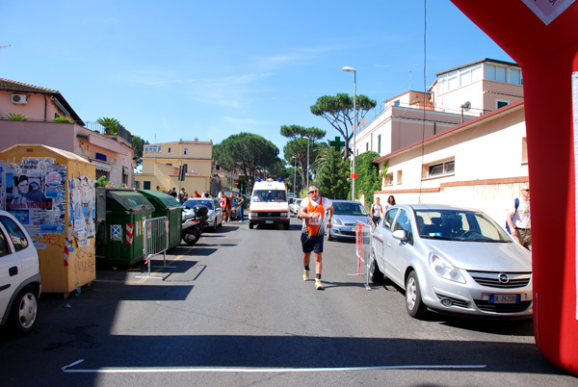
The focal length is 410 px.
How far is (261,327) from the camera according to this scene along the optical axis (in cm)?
525

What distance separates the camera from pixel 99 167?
71.0 feet

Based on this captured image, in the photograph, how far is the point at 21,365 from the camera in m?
4.05

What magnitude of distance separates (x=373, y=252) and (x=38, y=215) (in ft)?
19.5

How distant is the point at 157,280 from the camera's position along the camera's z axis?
8.03m

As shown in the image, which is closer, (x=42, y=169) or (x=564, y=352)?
(x=564, y=352)

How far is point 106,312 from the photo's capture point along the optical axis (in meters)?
5.93

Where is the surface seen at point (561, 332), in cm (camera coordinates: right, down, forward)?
(267, 136, 402)

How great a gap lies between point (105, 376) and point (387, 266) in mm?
4905

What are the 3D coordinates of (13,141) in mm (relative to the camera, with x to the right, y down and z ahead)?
(-12689, -2370, 18844)

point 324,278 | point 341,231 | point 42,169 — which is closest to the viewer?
point 42,169

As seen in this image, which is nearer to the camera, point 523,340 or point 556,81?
point 556,81

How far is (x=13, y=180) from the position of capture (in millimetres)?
6398

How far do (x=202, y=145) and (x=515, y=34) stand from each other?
205 feet

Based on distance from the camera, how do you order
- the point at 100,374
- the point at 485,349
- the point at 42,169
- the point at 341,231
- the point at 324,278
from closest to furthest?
the point at 100,374 → the point at 485,349 → the point at 42,169 → the point at 324,278 → the point at 341,231

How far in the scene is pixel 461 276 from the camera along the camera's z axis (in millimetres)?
5164

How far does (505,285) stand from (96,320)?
534 cm

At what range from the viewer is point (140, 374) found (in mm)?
3855

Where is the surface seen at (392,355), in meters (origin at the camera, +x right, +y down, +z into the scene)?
(1.11, 1.74, 4.38)

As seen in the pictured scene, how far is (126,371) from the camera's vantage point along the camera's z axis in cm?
394

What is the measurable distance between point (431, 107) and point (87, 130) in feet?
80.3

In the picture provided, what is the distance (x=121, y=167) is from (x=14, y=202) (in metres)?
21.5

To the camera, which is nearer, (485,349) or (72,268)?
(485,349)
